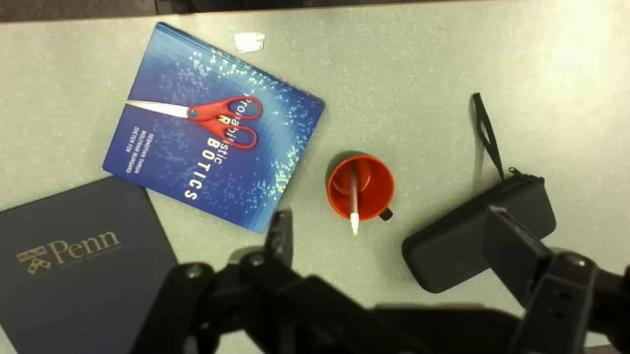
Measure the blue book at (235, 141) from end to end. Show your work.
Actual span ~ 23.4 cm
Edge pixels: (129, 94), (294, 168)
Span in pixels = sqrt((294 - 129)**2 + (168 - 94)**2) = 181 px
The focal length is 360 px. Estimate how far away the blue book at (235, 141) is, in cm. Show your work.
Distance from the camera = focal length * actual span / span in pixels = 360 * 23.4 / 181 = 46.5 cm
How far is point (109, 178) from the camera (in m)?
0.518
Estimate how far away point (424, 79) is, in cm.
51.7
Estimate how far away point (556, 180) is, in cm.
57.7
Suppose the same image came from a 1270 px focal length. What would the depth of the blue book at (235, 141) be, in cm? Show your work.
Distance from the camera = focal length * actual span / span in pixels = 1270 * 23.4 / 181 = 164.2 cm
